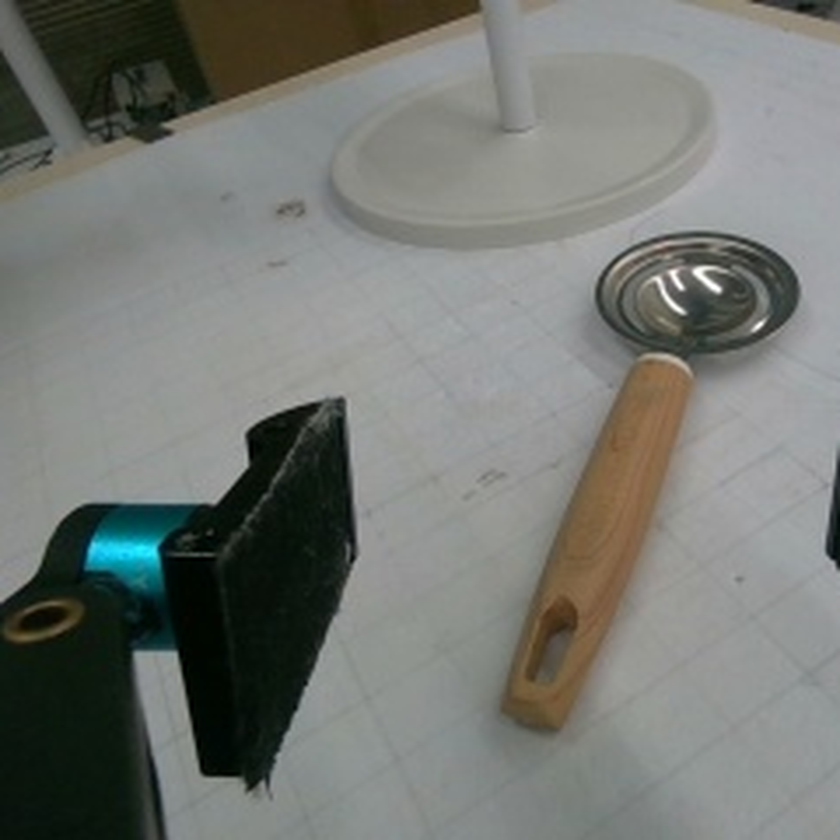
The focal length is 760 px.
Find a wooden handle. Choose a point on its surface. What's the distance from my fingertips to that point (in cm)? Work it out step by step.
Where the fingertips would meet: at (574, 476), depth ~ 11.2 cm
Wooden handle: at (610, 512), depth ~ 20.4 cm
Forward = object depth - fingertip depth = 20.4 - 11.2 = 9.2 cm
Right of the fingertips ~ 1.7 cm
Down from the fingertips ~ 1.6 cm
Straight-line distance = sqrt(forward**2 + right**2 + down**2) = sqrt(9.2**2 + 1.7**2 + 1.6**2) = 9.5 cm
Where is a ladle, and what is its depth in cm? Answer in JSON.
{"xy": [698, 288], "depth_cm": 27.9}
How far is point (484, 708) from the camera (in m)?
0.188
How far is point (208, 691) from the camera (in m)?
0.071
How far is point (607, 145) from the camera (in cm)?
37.7
